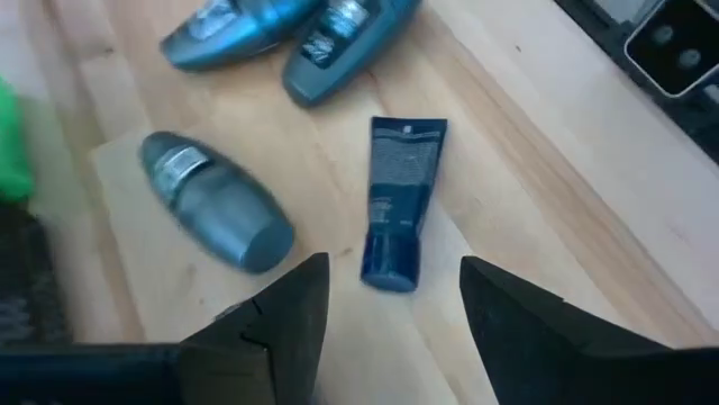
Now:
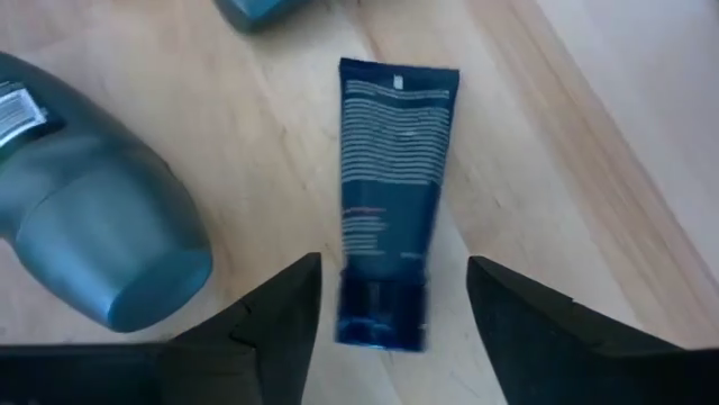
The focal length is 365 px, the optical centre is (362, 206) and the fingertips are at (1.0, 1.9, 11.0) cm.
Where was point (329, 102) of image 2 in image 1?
[360, 145]
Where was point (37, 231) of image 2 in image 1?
[205, 219]
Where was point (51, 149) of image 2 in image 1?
[206, 176]
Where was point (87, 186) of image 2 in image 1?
[226, 193]
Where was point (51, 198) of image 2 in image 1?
[207, 202]
